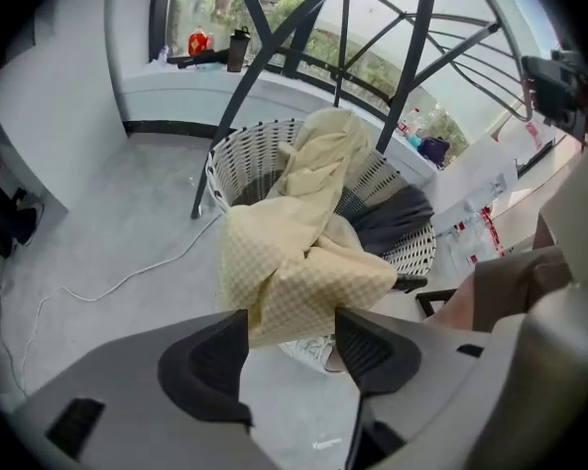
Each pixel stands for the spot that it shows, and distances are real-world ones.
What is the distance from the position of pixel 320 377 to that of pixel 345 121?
709mm

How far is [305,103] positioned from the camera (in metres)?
0.585

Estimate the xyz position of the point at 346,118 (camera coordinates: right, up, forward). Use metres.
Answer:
(0.109, 0.245, 0.260)

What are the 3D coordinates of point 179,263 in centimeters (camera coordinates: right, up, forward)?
(-36.1, -8.8, 40.6)

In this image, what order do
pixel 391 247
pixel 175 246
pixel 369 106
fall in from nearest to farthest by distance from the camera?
pixel 391 247, pixel 175 246, pixel 369 106

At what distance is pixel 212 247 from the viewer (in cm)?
46.5

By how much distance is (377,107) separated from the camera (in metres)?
0.773

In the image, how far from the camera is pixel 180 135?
2.183 ft

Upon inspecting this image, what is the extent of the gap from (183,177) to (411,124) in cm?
139.0

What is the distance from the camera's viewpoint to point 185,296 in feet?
1.214

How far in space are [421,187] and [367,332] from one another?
1357mm

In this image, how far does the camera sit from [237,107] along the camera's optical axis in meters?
0.223

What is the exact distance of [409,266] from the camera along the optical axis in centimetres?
27.0

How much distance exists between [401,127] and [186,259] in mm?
1396

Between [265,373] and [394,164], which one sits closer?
[265,373]

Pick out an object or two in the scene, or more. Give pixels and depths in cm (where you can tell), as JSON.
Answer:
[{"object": "dark garment", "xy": [398, 224], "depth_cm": 30.8}, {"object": "white laundry basket", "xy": [239, 165]}, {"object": "loose cable", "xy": [145, 271]}, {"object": "cream garment", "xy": [308, 254]}]

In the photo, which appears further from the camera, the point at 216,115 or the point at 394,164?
the point at 394,164

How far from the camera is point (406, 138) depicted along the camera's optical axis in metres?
0.834
